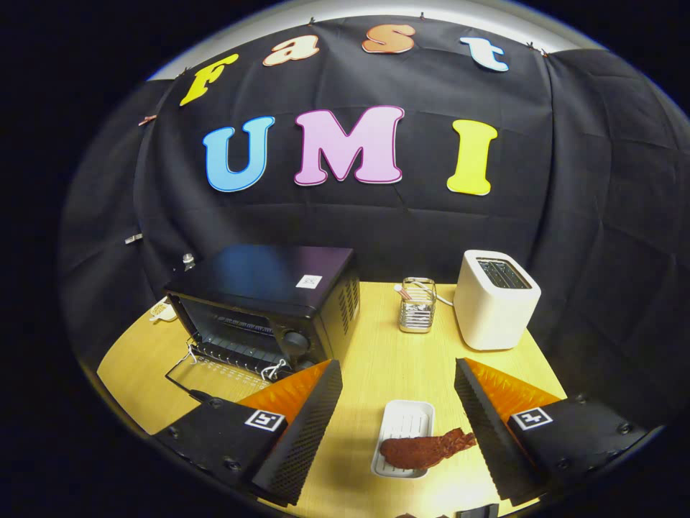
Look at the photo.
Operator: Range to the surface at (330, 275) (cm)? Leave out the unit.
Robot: 35.7
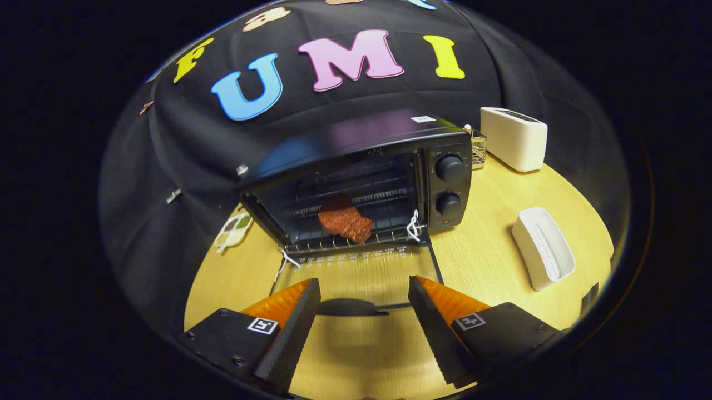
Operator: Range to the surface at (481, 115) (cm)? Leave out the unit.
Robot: 40.5
